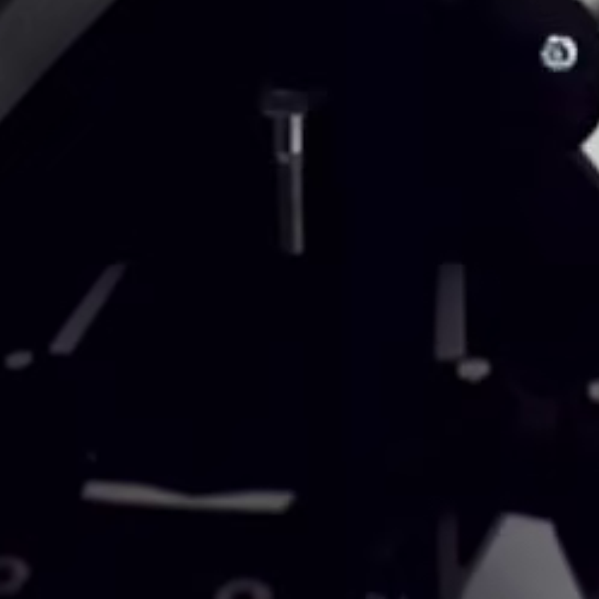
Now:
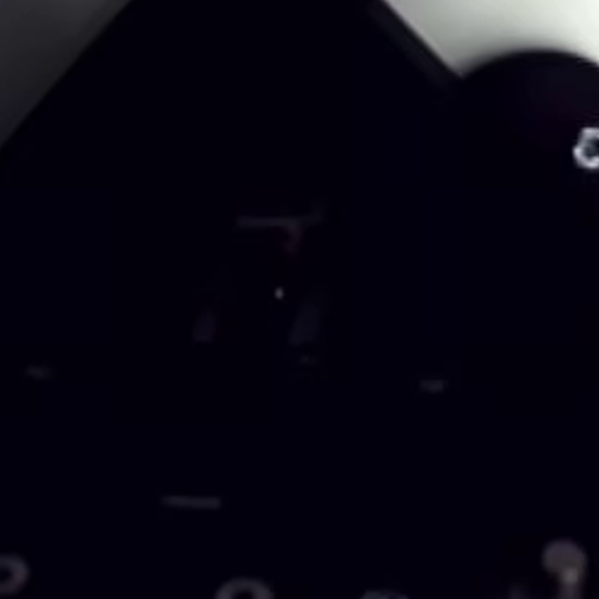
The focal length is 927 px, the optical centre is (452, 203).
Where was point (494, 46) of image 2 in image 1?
out of view
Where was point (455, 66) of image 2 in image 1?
out of view
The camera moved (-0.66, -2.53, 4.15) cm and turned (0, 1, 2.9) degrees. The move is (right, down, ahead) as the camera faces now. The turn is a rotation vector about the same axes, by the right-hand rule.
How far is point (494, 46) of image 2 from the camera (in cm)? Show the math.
In image 1: out of view, so can't triangulate
Estimated depth ≈ 16.7 cm
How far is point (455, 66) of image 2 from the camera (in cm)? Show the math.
In image 1: out of view, so can't triangulate
Estimated depth ≈ 16.8 cm
